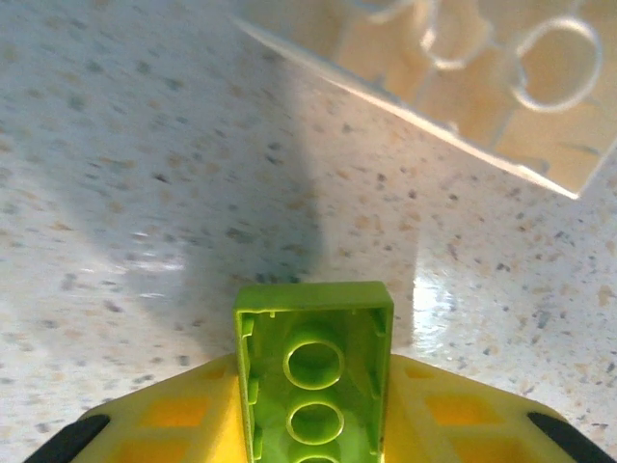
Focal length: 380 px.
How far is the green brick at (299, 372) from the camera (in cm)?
7.7
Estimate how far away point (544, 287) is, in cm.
9.7
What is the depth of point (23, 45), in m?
0.074
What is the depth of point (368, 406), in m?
0.085
